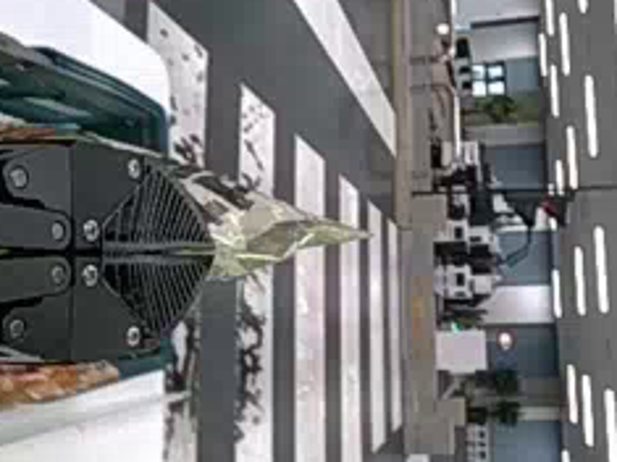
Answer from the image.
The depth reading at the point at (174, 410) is 208 centimetres.
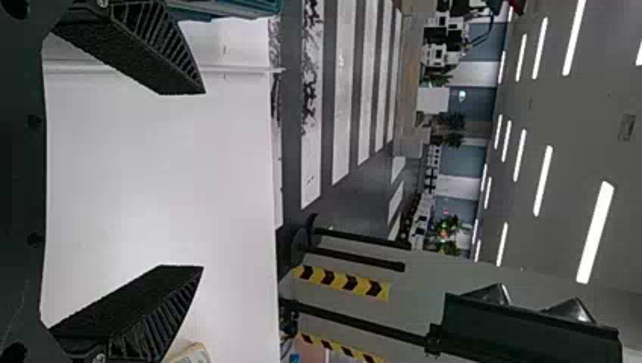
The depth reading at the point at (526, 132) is 734 centimetres.
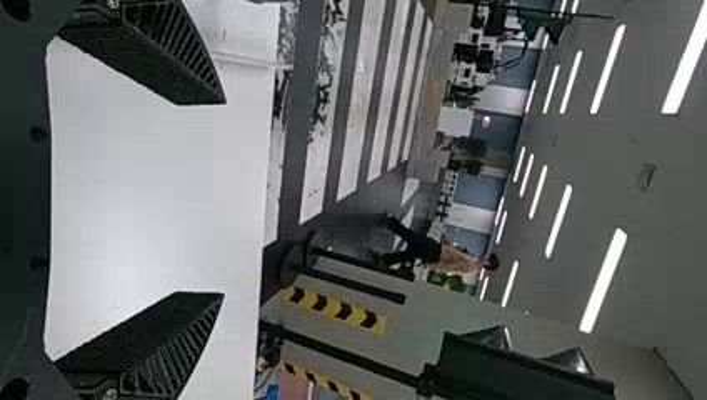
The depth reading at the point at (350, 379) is 267 centimetres.
